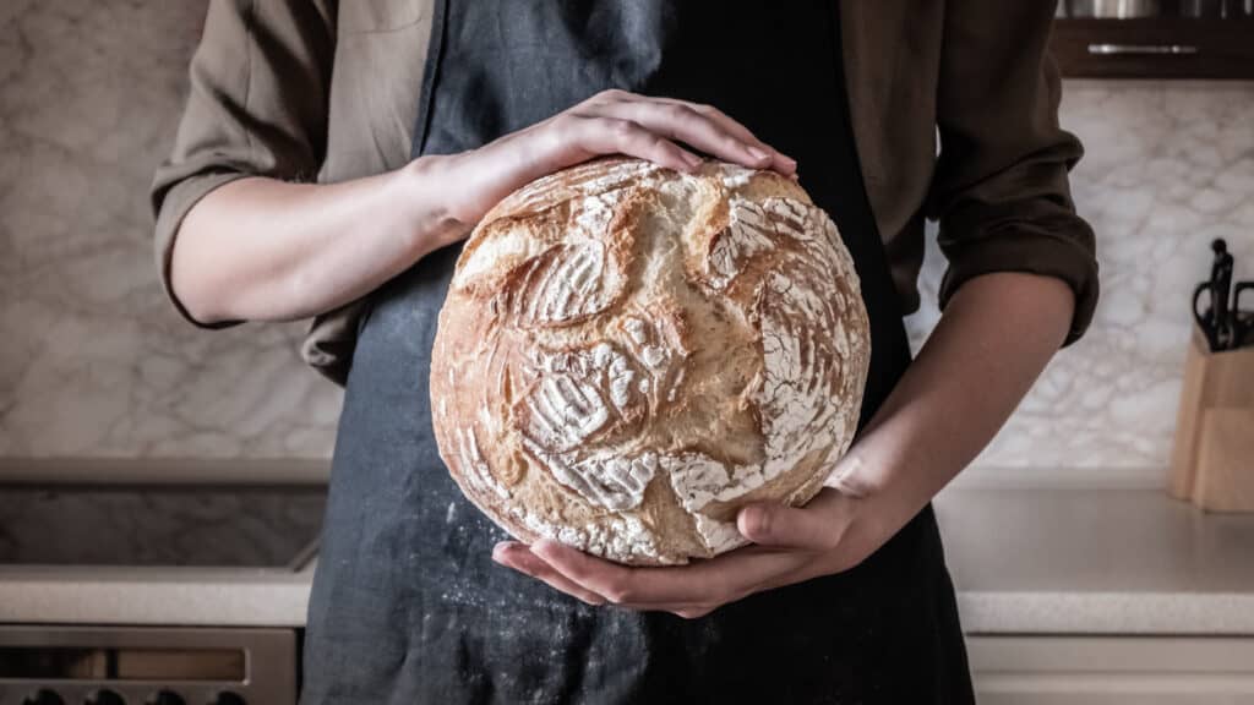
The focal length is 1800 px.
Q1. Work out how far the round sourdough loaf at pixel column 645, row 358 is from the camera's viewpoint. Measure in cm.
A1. Approximately 91.2 cm.

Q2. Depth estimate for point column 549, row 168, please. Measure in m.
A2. Around 0.954 m.

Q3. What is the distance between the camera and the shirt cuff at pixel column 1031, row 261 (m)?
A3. Looks like 1.166 m.

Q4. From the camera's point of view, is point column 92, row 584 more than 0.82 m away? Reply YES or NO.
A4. YES

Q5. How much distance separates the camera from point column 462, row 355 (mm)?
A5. Its depth is about 949 mm.

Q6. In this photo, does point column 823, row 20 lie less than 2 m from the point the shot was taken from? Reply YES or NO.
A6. YES

